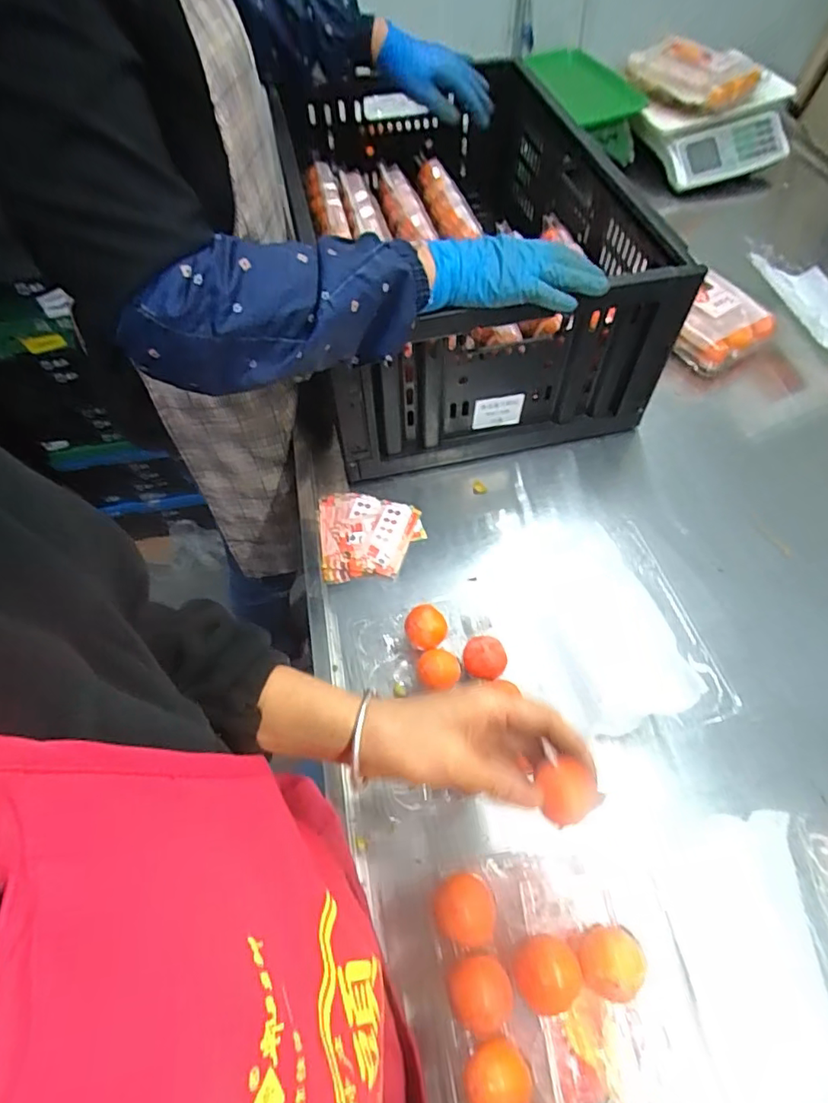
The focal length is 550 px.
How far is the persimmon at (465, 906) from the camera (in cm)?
39.9
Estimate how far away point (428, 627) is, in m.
0.557
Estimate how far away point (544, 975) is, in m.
0.360
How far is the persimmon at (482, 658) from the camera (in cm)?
55.6
